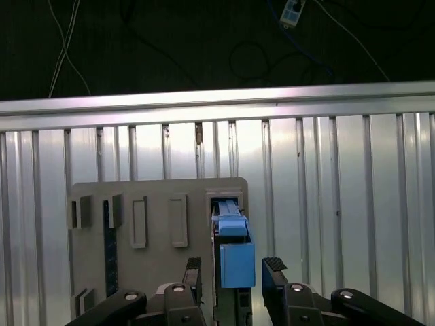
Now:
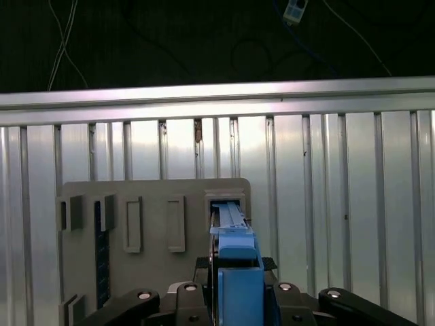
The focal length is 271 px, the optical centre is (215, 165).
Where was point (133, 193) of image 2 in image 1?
[139, 192]
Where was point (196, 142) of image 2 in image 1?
[197, 144]
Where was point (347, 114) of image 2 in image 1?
[338, 117]
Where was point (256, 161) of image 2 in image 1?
[253, 162]
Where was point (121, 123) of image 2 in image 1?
[126, 127]
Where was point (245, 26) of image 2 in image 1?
[242, 29]
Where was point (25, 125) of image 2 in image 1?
[37, 129]
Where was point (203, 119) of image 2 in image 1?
[203, 123]
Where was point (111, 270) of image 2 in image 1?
[118, 265]
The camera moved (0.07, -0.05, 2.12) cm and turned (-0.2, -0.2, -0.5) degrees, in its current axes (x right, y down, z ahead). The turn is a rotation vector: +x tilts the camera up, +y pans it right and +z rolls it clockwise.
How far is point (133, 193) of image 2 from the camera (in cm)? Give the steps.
In image 1: (139, 192)
Lens distortion: small
Corrected for the turn = (139, 192) rotated by (0.2, 0.2, 0.5) degrees = (140, 190)
Shift in x = 140 - 133 = 7 px, too small to triangulate
Depth: about 29.2 cm
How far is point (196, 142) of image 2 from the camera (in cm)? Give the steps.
In image 1: (197, 144)
Lens distortion: small
Corrected for the turn = (197, 144) rotated by (0.2, 0.2, 0.5) degrees = (198, 143)
Shift in x = 198 - 196 = 2 px, too small to triangulate
Depth: about 30.5 cm
